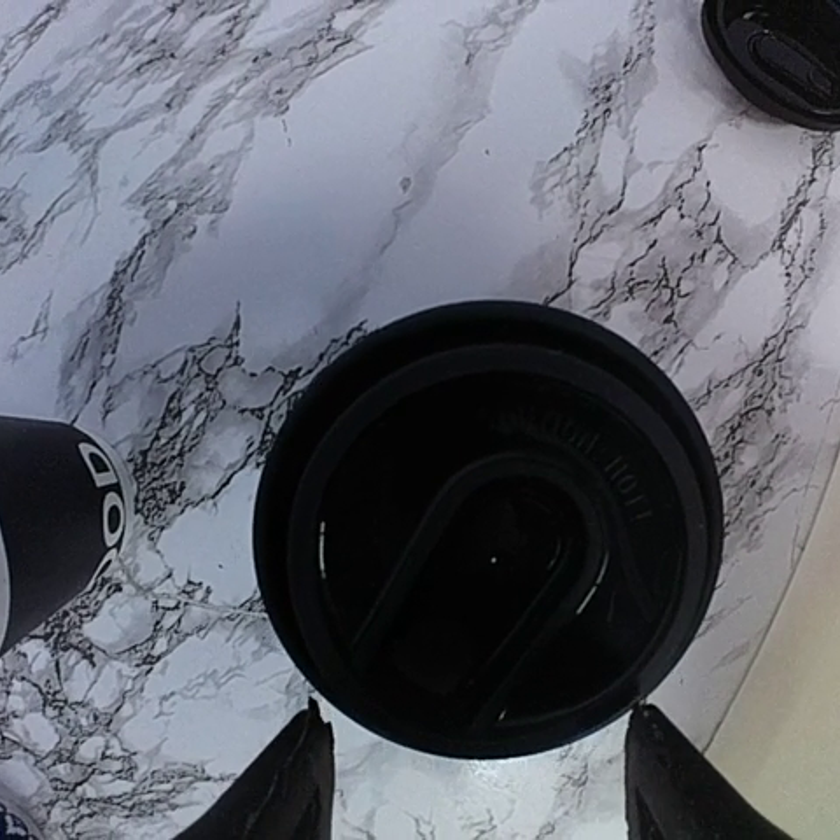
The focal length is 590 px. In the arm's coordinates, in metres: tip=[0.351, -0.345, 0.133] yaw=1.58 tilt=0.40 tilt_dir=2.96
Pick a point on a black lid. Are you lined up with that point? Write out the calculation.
Black lid: pixel (490, 506)
Spot straight below the gripper: (478, 739)
Gap right in the image ≈ 0.002 m
Gap up in the image ≈ 0.042 m
Image right, in the arm's axes = (cos(yaw), sin(yaw)) = (cos(1.58), sin(1.58)) = (-0.009, 1.000)
Image up, in the arm's axes = (-sin(yaw), cos(yaw)) = (-1.000, -0.009)
Move = gap right × image right + gap up × image up = 0.002 × (-0.009, 1.000) + 0.042 × (-1.000, -0.009) = (-0.042, 0.002) m
Target = tip + move = (0.351, -0.345) + (-0.042, 0.002) = (0.309, -0.343) m
Distance to move = √((-0.042)² + 0.002²) = 0.042 m
Lined up (within 0.02 m)? 0.042 ≥ 0.02, so no
